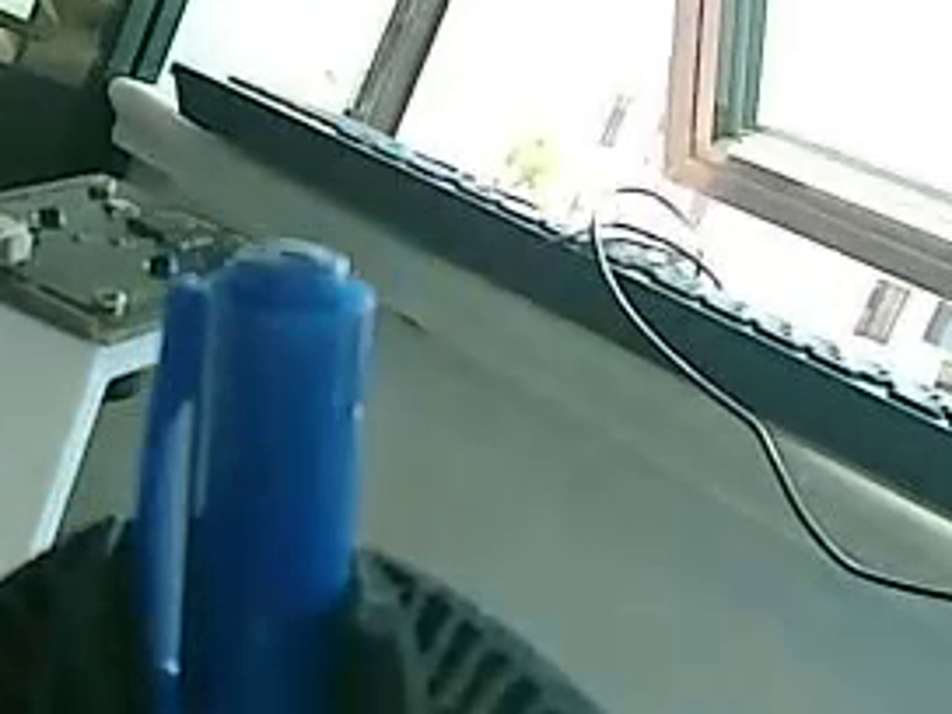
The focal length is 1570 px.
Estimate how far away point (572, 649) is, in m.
0.54
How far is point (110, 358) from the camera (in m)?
0.16
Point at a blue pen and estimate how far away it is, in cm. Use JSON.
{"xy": [285, 330], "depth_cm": 11.2}
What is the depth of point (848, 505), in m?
0.44
